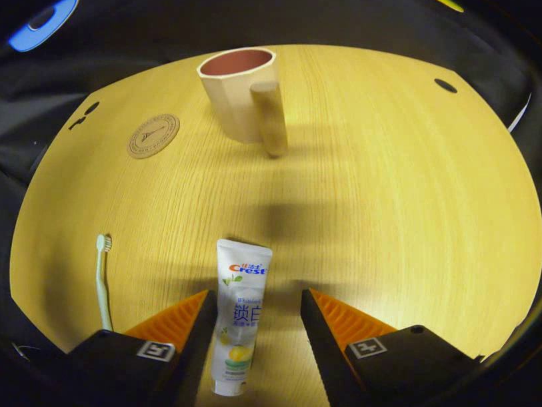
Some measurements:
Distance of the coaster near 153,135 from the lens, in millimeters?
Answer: ~256mm
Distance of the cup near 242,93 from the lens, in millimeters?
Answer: ~165mm
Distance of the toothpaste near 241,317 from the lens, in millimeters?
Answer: ~133mm
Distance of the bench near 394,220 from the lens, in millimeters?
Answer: ~174mm
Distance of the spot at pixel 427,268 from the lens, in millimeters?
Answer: ~151mm
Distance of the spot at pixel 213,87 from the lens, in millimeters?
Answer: ~161mm
